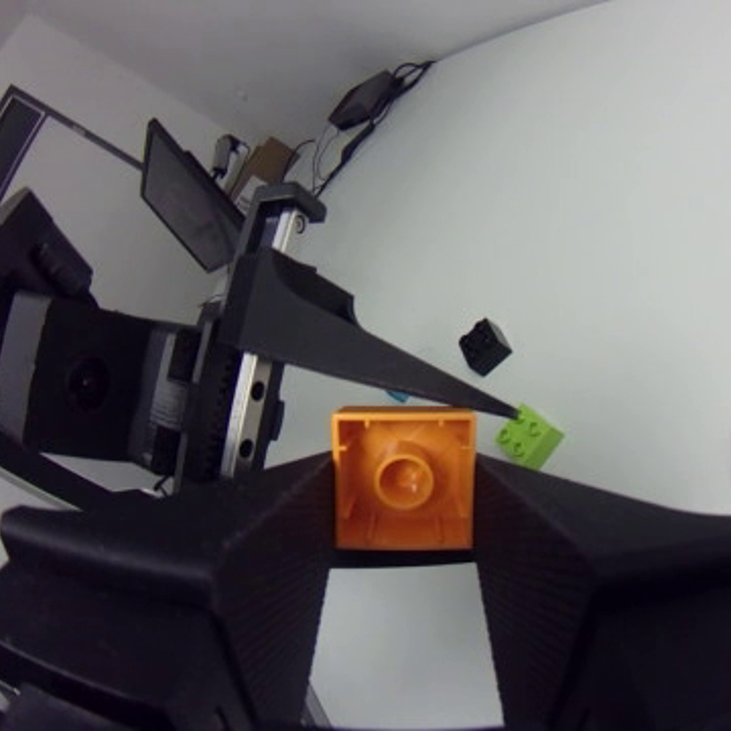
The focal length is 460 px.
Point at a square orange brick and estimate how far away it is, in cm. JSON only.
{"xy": [403, 447], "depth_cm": 10.8}
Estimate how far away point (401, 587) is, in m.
0.317
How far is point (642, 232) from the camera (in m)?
0.300
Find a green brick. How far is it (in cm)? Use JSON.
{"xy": [530, 437], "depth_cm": 27.6}
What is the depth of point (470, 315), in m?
0.407
